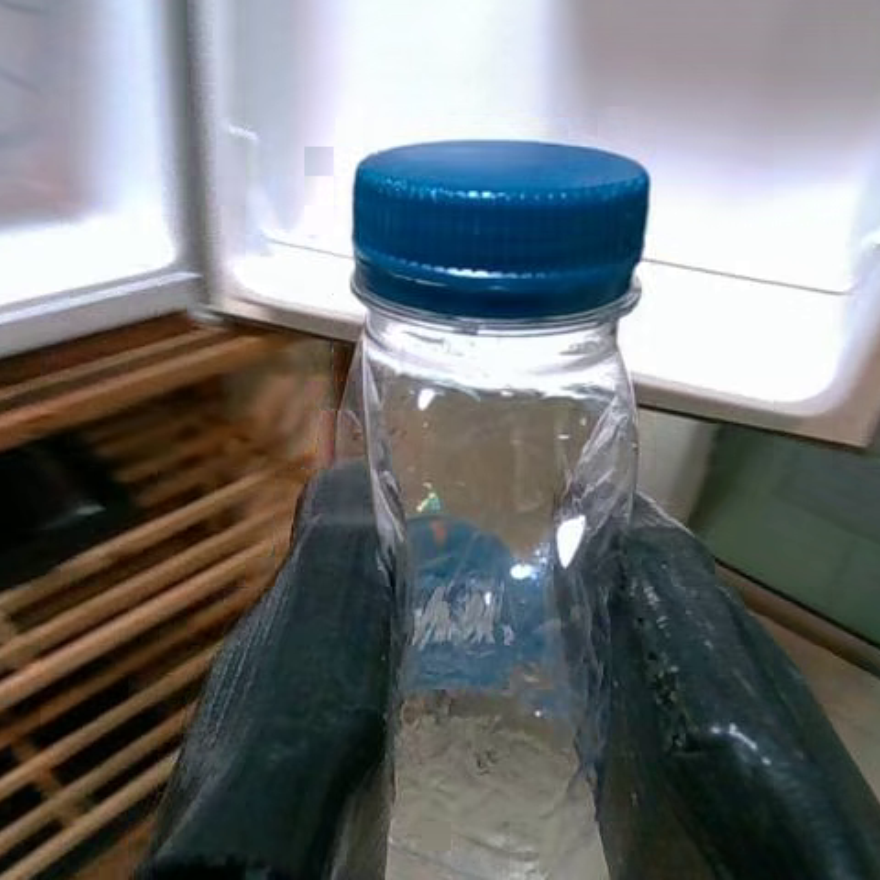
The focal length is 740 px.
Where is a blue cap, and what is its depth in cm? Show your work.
Position in the image: (499, 220)
Edges: (352, 230), (644, 230)
Size in the image = 644 - 352 = 292 px
Actual size: about 2.7 cm
Distance from the camera = focal length * actual size / size in the image = 740 * 2.7 / 292 = 6.8 cm
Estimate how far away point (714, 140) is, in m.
0.354
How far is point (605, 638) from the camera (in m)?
0.074
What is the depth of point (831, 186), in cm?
33.7
